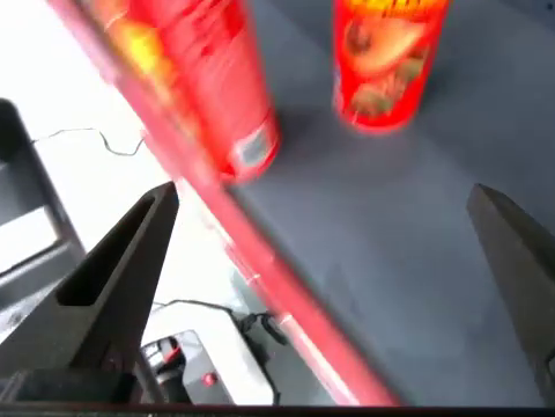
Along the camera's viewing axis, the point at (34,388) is 6.4 cm out.
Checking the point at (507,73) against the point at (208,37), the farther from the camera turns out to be the point at (507,73).
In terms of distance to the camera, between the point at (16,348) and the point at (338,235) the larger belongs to the point at (338,235).
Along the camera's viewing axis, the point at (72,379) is 6.6 cm out.
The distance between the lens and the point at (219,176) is 28.8 cm.
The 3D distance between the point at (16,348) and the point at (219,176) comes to 22.3 cm.
